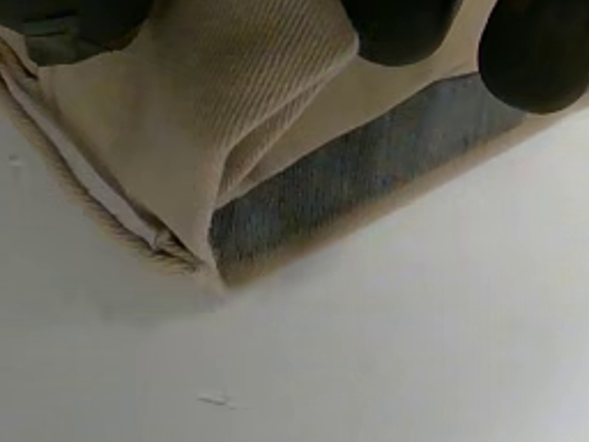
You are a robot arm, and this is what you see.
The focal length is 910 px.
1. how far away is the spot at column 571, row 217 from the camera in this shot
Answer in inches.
8.6 in
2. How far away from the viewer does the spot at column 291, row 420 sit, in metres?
0.176 m
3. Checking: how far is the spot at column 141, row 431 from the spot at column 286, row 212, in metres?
0.050 m
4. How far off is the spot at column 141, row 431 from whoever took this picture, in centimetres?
16.3 cm
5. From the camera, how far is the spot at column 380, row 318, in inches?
7.4 in
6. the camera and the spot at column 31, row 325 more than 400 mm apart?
No
